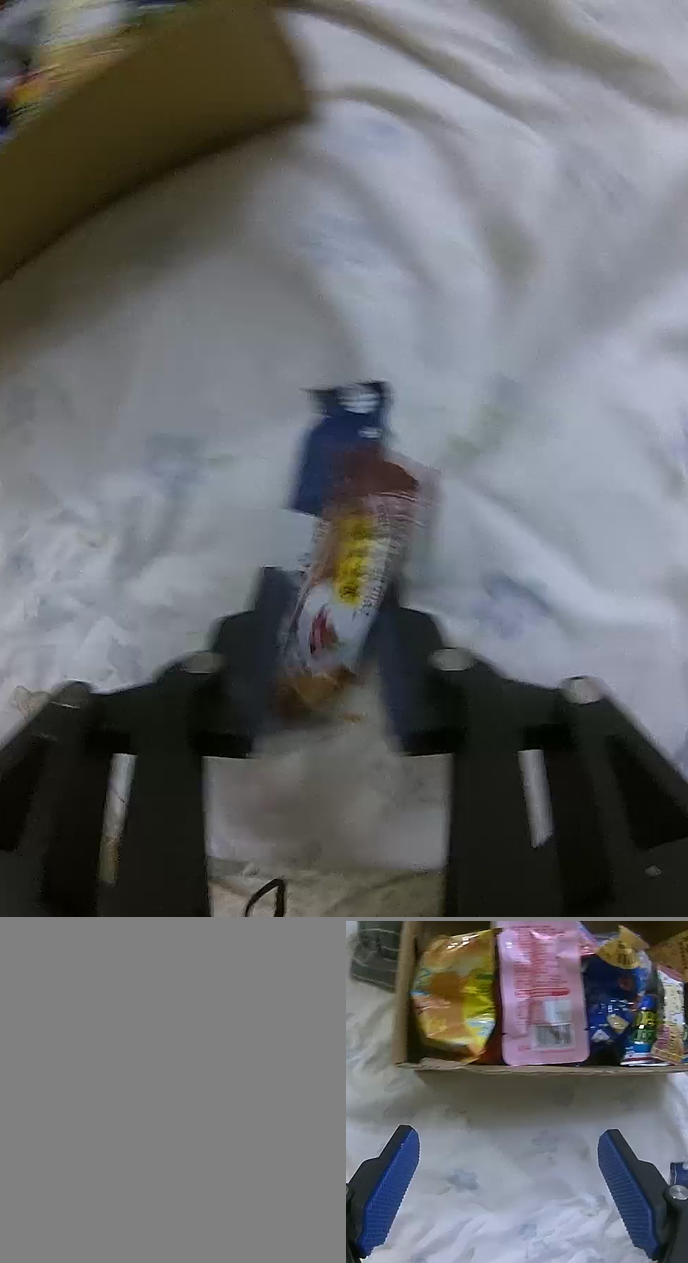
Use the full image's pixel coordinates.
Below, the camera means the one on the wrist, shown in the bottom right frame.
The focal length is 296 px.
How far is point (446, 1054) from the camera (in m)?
0.18
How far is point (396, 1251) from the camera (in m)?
0.18
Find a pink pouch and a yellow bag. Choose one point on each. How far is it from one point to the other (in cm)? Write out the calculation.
Pink pouch: at (542, 998), depth ≈ 20.2 cm
Yellow bag: at (453, 998), depth ≈ 18.3 cm
Difference across the image ≈ 5.8 cm
Depth difference = 20.2 - 18.3 = 1.9 cm
Distance = √(difference across the image² + depth difference²) = √(5.8² + 1.9²) = 6.1 cm
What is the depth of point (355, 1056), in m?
0.24
